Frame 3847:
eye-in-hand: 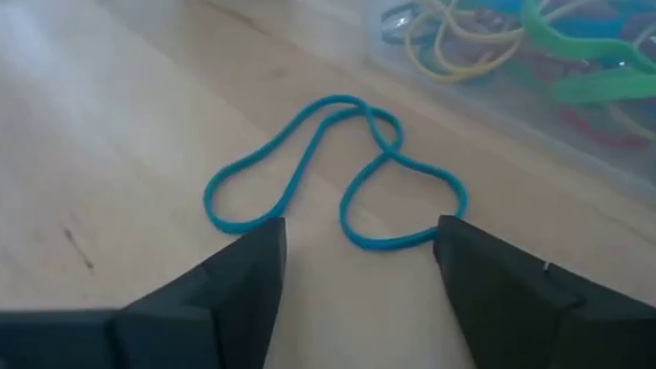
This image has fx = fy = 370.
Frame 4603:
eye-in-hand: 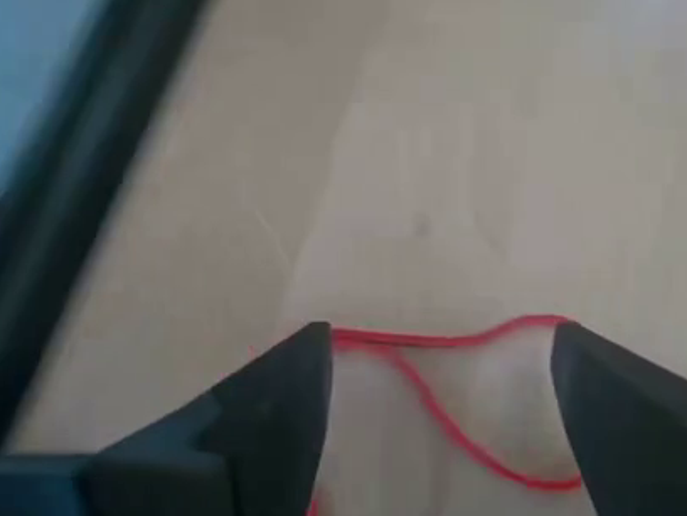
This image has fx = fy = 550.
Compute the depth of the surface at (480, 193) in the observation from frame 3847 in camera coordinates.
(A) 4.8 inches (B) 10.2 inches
A
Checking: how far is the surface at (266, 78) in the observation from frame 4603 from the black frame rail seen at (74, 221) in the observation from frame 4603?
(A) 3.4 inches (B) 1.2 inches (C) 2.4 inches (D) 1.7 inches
C
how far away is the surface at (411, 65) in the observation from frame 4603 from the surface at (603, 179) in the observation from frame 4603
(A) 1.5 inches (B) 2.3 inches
B
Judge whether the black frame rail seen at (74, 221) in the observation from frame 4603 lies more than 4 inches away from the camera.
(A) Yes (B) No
A
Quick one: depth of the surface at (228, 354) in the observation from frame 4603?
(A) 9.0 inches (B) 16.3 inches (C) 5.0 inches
C
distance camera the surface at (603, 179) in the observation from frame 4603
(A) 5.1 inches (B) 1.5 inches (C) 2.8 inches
A
